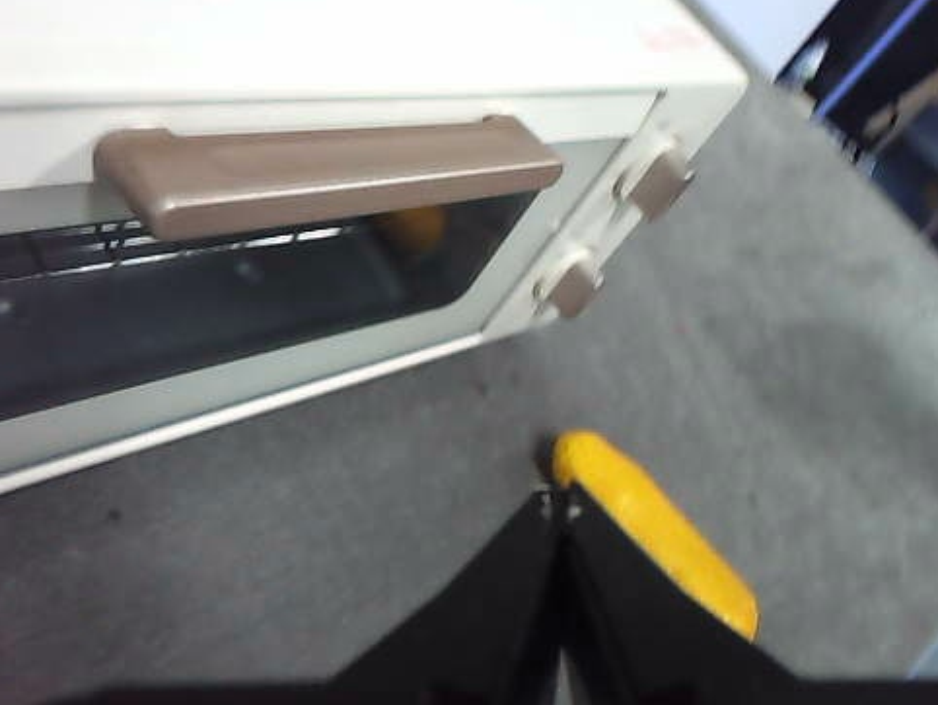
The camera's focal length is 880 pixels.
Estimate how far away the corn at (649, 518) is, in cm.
43.5
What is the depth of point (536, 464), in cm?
46.7
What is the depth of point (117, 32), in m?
0.206
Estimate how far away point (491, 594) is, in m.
0.094
